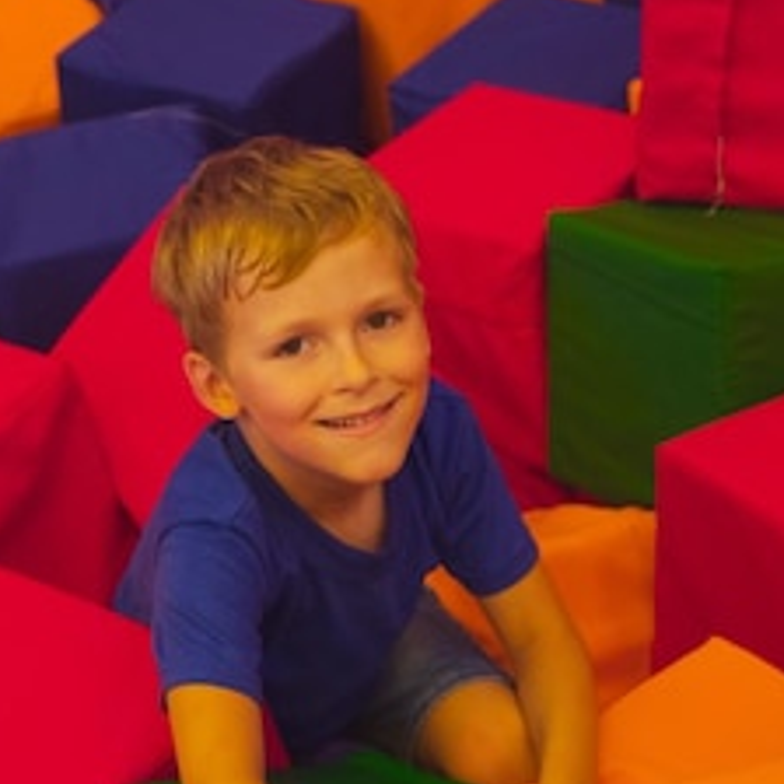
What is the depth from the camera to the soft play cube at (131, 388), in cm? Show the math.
Edges: (165, 213), (139, 525)
Real size across the line of sight ≈ 32.3 cm
Size in pixels = √((165 − 139)² + (525 − 213)²) = 313 px
Focal length ≈ 2140 px
Depth = focal length × real size / size in pixels = 2140 × 32.3 / 313 = 220.8 cm
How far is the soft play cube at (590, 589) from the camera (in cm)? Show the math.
Edges: (428, 581), (653, 581)
Real size across the line of sight ≈ 22.2 cm
Size in pixels = 653 − 428 = 225 px
Depth = focal length × real size / size in pixels = 2140 × 22.2 / 225 = 211.1 cm
